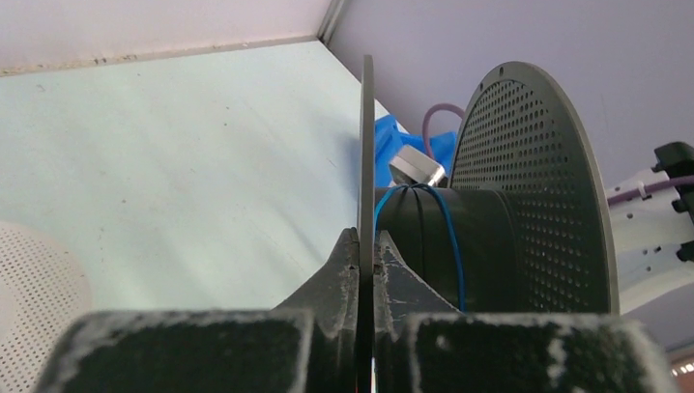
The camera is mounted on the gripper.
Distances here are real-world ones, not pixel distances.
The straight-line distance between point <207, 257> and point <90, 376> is 54.8 cm.
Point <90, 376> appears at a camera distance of 3.3 cm.
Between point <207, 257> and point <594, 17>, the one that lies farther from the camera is point <594, 17>.
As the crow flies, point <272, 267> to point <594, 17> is 66.2 cm.
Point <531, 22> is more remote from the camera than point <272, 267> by 15.0 cm.
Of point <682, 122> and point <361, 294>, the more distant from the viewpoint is point <682, 122>.
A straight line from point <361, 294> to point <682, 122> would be 78.2 cm long.
